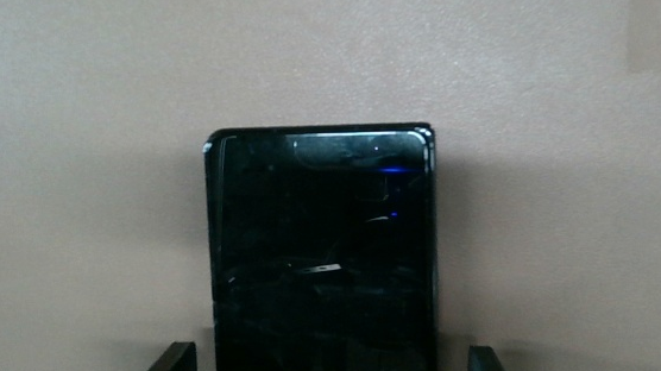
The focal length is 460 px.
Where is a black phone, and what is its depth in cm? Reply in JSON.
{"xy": [323, 211], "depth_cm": 13.9}
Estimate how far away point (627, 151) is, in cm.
13.9
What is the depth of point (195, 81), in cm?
14.6
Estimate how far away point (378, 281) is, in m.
0.140
